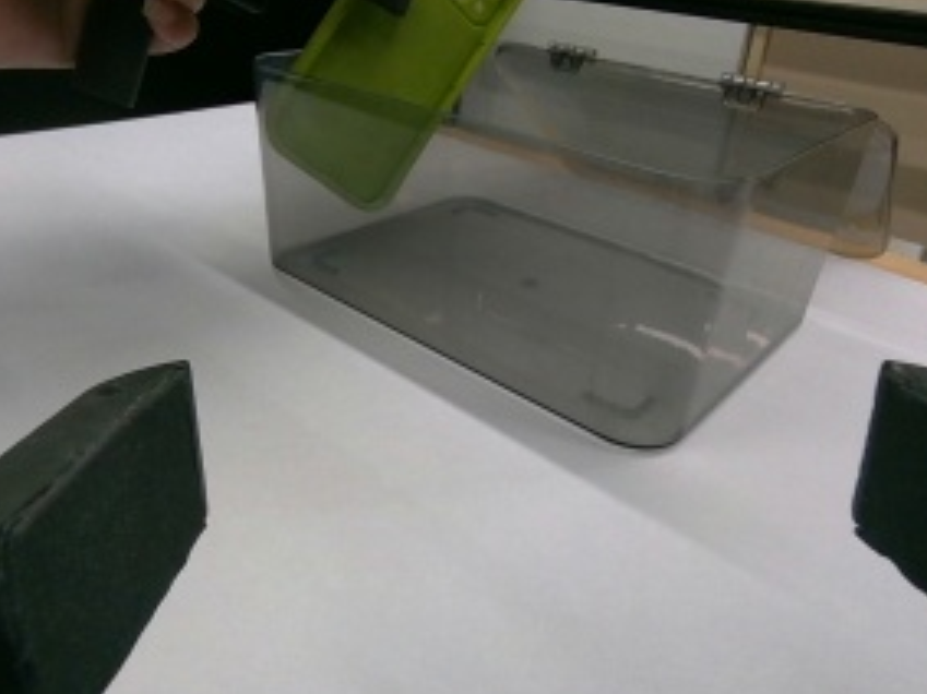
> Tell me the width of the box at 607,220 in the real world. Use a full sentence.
To fit around the box at 607,220, the fingers should spread 9.8 inches.
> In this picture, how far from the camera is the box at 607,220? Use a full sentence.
The box at 607,220 has a depth from the camera of 8.7 inches.
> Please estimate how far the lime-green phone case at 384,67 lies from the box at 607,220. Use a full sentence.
The distance of the lime-green phone case at 384,67 from the box at 607,220 is about 7.0 inches.
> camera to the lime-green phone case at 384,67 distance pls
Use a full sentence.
The depth of the lime-green phone case at 384,67 is 13.6 inches.
